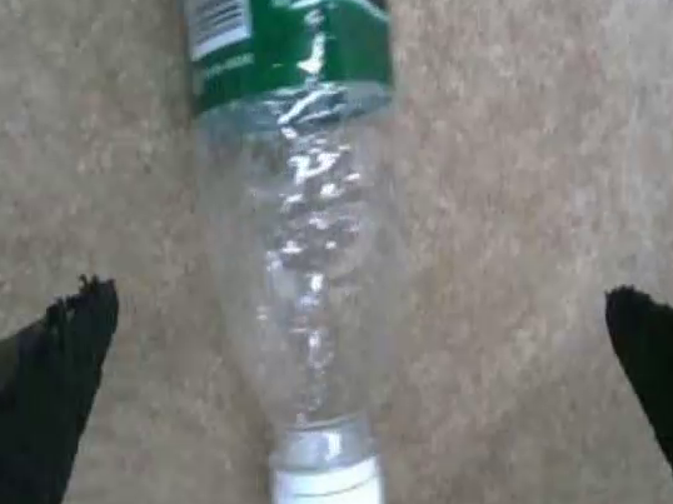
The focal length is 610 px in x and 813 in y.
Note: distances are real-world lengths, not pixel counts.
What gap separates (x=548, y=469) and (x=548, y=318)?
49 millimetres

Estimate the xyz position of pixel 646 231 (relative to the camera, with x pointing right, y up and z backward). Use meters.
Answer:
(0.155, 0.007, -0.310)

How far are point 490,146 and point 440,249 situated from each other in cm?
4.5

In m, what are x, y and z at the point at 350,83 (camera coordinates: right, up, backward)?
(0.003, 0.032, -0.158)

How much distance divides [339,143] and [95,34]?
7.9 centimetres

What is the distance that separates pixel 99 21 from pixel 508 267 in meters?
0.170

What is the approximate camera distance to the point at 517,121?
0.268m

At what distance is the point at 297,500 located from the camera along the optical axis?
0.165 meters

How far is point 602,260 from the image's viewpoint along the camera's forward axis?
28.9cm

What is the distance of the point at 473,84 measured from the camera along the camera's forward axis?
0.842 feet

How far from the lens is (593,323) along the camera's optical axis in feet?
0.925

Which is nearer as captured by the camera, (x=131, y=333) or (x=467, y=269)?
(x=131, y=333)

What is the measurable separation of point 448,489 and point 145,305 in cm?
12.5

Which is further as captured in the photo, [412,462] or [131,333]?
[412,462]

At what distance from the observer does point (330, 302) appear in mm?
163

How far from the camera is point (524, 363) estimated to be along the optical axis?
0.257 metres

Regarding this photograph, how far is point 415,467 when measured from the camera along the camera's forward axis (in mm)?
223

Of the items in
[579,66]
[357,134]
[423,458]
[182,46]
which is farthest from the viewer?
[579,66]

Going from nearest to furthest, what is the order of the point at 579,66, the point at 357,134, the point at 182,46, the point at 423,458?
the point at 357,134
the point at 182,46
the point at 423,458
the point at 579,66

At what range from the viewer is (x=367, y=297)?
168 millimetres

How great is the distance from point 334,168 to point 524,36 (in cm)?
15.3

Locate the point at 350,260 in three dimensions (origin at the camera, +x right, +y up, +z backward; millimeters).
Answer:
(4, -2, -164)

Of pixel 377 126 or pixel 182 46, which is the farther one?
pixel 182 46
